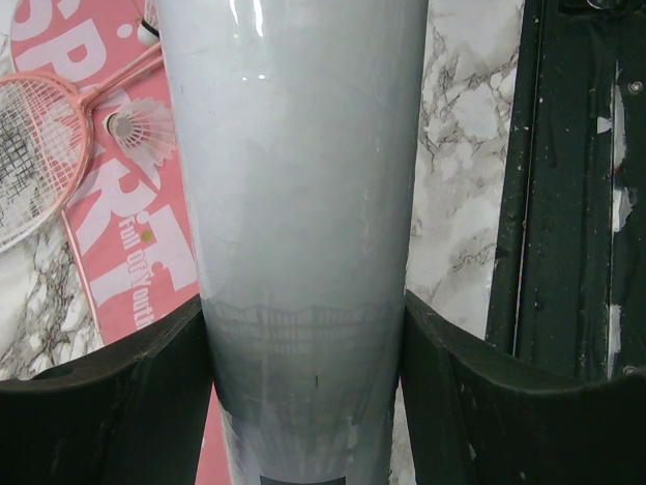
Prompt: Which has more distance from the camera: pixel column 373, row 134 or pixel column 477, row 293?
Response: pixel column 477, row 293

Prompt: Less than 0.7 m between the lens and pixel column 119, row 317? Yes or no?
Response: yes

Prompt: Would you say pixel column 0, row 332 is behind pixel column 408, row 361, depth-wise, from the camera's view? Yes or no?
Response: yes

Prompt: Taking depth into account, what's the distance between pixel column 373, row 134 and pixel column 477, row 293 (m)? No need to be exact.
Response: 0.27 m

